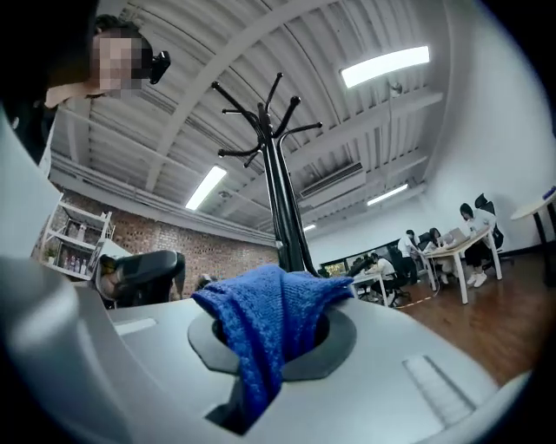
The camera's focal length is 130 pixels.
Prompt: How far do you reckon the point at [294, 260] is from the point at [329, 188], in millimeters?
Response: They're about 2928 mm apart.

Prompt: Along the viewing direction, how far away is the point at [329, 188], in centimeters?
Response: That's 277.3 cm.

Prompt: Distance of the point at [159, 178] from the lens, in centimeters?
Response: Estimated at 210.0 cm.

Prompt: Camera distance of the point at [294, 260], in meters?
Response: That's 0.197 m.

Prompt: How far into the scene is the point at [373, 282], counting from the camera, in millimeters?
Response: I'd say 2534 mm.

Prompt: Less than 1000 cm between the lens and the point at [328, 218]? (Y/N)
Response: Y

